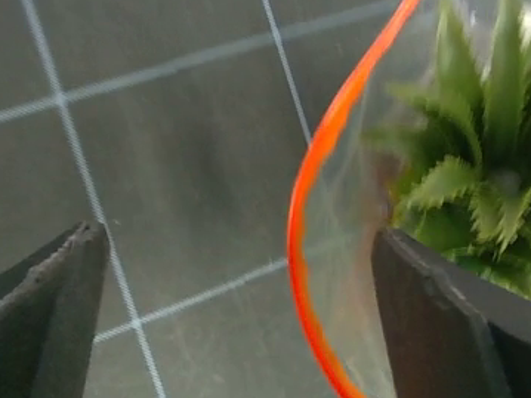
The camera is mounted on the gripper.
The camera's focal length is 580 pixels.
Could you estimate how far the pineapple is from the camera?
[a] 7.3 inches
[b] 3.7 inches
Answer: a
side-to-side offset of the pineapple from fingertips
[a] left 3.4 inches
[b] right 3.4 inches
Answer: b
